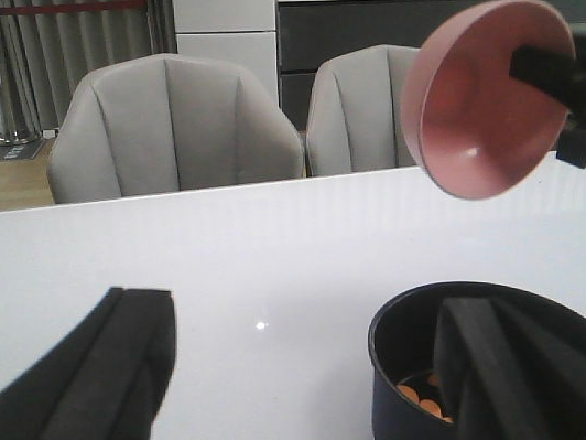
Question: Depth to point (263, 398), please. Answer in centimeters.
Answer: 45.9 centimetres.

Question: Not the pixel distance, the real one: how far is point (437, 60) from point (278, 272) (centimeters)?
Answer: 37.4 centimetres.

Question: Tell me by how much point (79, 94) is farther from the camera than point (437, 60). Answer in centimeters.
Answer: 74.9 centimetres.

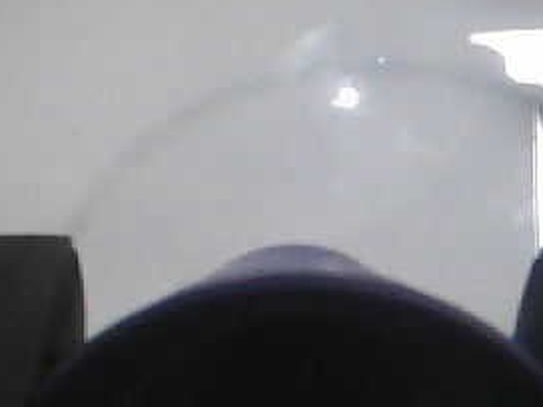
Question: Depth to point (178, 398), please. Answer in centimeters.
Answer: 9.4 centimetres.

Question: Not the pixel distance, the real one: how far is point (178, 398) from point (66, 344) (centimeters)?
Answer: 1.6 centimetres.

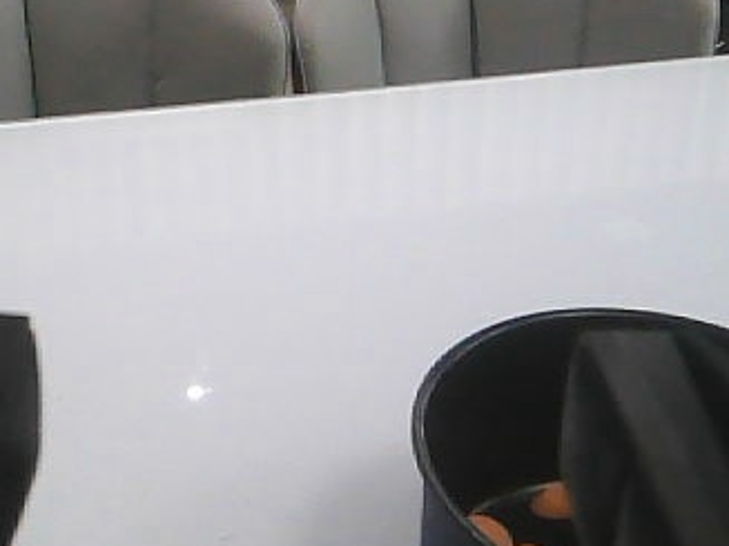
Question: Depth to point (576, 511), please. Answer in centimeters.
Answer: 11.0 centimetres.

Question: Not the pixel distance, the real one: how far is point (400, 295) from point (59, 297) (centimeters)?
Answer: 19.8 centimetres.

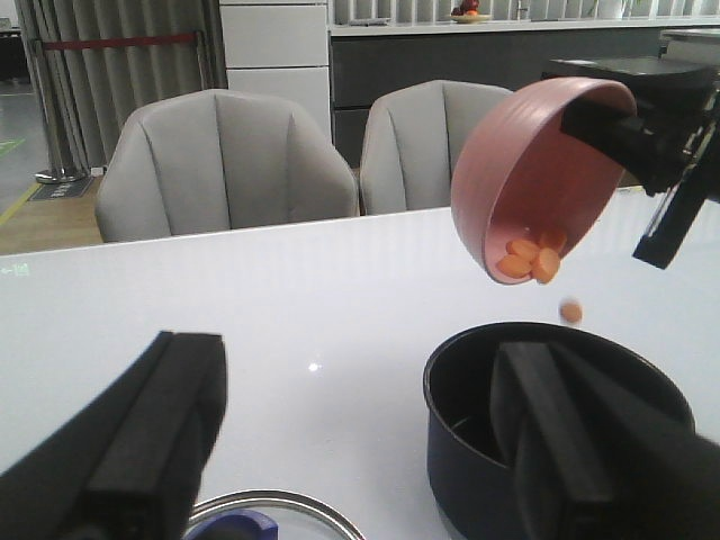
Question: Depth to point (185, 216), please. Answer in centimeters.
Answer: 111.4 centimetres.

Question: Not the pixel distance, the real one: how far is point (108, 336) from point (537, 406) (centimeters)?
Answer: 60.4 centimetres.

